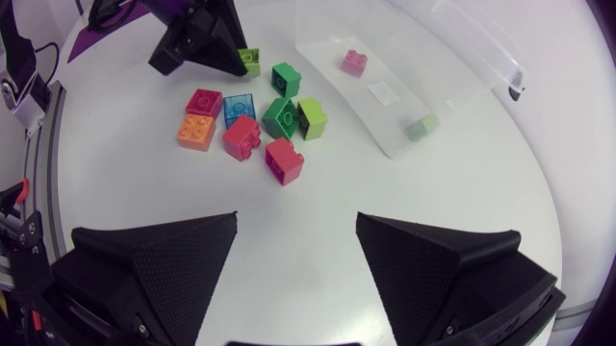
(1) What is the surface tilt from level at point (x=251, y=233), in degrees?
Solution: 0 deg
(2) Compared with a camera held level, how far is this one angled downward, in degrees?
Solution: 65 deg
